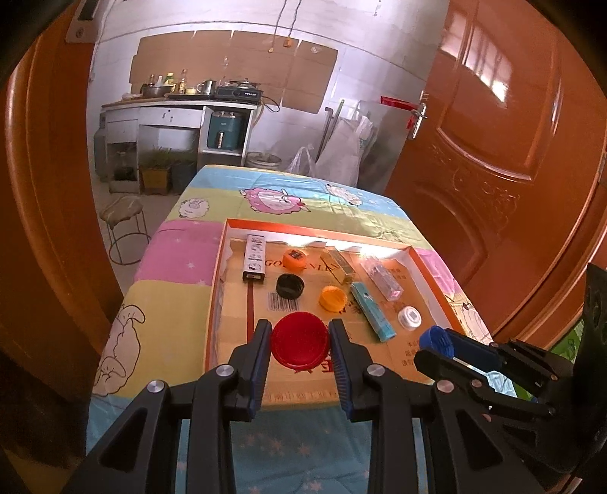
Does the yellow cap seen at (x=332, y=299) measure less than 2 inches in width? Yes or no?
Yes.

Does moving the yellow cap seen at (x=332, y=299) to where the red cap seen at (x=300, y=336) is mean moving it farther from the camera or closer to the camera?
closer

